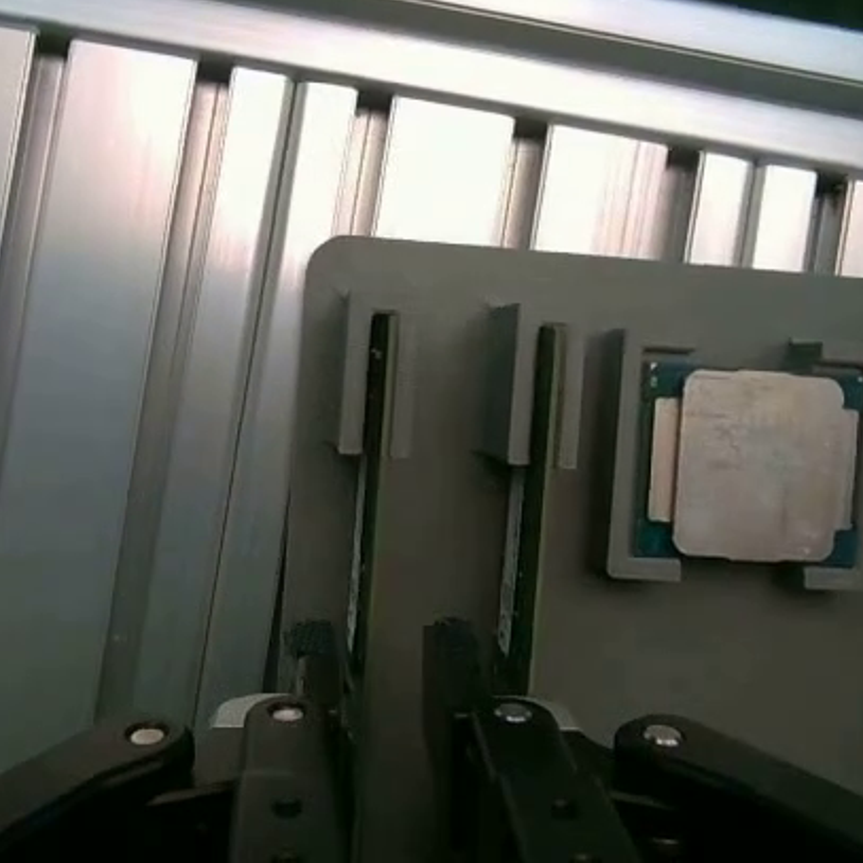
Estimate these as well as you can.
the processor chip at pixel (758,465) real width:
0.05 m.
camera range to the grey holder at pixel (692,641):
0.20 m.
